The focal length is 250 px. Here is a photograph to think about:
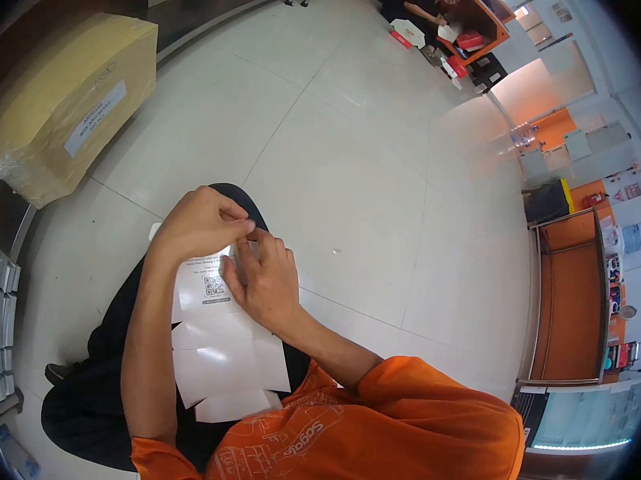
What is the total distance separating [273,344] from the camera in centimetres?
34.9

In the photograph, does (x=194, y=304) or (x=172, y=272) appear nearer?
(x=172, y=272)

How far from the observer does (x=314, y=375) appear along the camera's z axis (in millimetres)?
405

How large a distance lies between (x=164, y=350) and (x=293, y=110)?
70.9 cm

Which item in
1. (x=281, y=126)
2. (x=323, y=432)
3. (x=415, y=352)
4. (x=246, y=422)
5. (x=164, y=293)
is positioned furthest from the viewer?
(x=415, y=352)

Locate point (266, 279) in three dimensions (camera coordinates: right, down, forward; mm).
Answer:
(-66, 48, 290)

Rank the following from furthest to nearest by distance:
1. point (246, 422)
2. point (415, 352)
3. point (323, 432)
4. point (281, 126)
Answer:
point (415, 352) → point (281, 126) → point (246, 422) → point (323, 432)

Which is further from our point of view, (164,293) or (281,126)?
(281,126)

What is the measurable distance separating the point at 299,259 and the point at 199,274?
1.017 ft

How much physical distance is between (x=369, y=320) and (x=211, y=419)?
0.490 meters

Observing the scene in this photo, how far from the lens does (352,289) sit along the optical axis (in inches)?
25.61

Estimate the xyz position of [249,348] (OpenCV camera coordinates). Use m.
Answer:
(-0.108, 0.169, 0.343)

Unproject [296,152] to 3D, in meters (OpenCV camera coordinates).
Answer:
(-0.065, -0.245, 0.656)

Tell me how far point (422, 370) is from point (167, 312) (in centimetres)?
33.2

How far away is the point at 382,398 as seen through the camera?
263 millimetres

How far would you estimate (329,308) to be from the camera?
60.5cm

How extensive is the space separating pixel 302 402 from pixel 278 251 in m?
0.243

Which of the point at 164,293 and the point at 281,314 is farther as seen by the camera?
the point at 281,314

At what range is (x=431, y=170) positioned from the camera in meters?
0.959

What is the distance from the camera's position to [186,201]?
0.778 feet

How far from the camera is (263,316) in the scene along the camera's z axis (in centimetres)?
29.8

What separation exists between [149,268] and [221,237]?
0.286 ft

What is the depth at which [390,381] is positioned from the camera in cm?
28.7
